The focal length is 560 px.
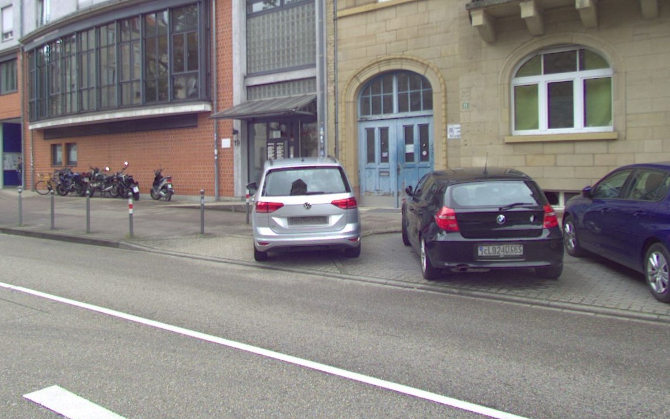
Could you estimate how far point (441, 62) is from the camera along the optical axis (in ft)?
46.6

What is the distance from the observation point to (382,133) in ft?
51.3

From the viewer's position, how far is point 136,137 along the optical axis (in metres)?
21.0

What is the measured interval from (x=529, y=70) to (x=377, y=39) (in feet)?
12.9

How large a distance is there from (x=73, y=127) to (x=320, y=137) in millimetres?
13101

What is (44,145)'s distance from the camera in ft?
81.2

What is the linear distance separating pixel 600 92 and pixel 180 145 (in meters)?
13.2

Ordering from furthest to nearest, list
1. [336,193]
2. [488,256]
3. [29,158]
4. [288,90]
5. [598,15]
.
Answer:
[29,158]
[288,90]
[598,15]
[336,193]
[488,256]

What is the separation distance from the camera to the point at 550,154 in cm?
1272

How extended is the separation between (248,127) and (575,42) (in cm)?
1000

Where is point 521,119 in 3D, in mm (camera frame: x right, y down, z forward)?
(4265, -2041, 13561)

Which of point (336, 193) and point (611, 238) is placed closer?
point (611, 238)

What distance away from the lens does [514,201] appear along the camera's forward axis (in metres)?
7.21

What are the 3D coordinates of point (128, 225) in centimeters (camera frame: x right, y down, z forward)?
(-521, 42, 1359)

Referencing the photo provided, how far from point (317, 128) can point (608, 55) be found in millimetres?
9068

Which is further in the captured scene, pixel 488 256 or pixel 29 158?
pixel 29 158

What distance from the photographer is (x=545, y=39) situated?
12582 mm

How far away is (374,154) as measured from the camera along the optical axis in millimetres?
17368

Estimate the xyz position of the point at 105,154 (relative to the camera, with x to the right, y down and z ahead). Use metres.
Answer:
(-9.55, -2.20, 22.13)

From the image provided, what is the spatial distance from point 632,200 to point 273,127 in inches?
539

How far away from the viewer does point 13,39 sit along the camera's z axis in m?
26.0

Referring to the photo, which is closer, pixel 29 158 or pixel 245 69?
pixel 245 69

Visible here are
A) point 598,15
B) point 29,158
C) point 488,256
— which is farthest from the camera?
point 29,158
